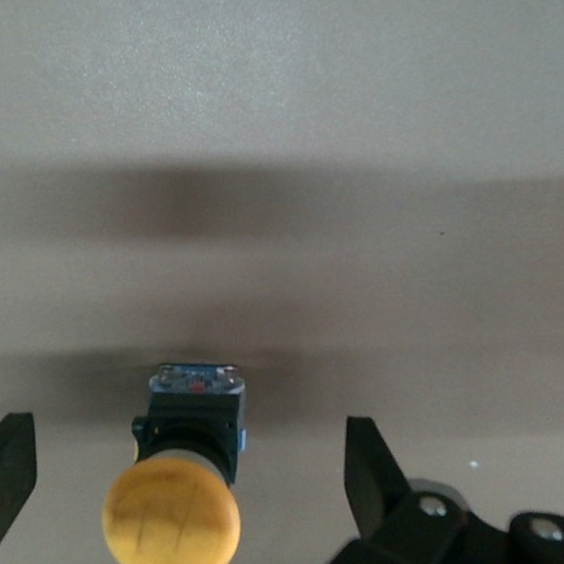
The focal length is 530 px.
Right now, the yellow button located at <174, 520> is 0.028 m from the gripper tips.
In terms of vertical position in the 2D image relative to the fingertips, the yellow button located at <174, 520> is further down.
